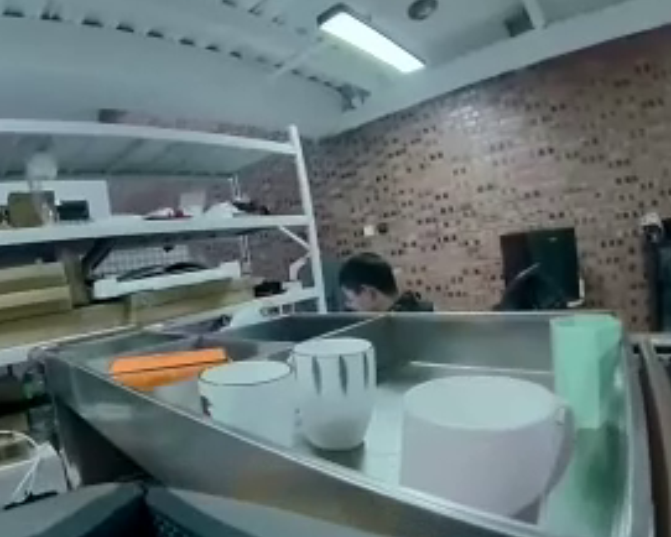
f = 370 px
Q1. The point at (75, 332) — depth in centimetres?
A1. 109.5 centimeters.

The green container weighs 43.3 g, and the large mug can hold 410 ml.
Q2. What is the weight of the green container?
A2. 43.3 g

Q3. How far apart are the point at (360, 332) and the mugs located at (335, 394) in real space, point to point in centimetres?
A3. 25.4 centimeters.

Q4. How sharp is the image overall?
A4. The image is rather soft and blurry, with little fine detail.

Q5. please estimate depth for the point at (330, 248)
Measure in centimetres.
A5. 406.4 centimeters.

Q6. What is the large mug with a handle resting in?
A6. It is resting in a metal tray or sink, along with other cups.

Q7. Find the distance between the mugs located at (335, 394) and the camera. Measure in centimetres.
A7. 32.1 centimeters.

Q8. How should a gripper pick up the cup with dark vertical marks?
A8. Grip it gently around its sides and keep it upright, since it may be breakable and is close to other cups.

